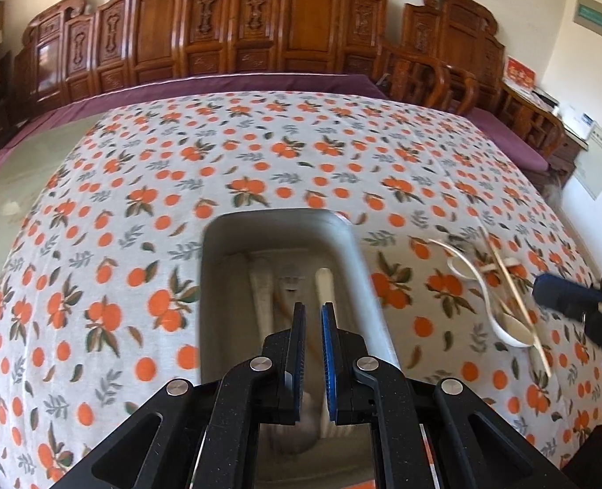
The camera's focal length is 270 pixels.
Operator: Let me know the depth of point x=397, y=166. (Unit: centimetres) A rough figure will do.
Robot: Approx. 39 cm.
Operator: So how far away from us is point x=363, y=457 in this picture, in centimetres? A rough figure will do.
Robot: Approx. 15 cm.
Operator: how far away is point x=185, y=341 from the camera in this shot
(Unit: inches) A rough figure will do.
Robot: Approx. 8 in.
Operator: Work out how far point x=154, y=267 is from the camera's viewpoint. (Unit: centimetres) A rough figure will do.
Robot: Approx. 24 cm.
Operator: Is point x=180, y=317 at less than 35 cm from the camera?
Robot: Yes.
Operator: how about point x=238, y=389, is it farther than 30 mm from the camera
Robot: Yes.
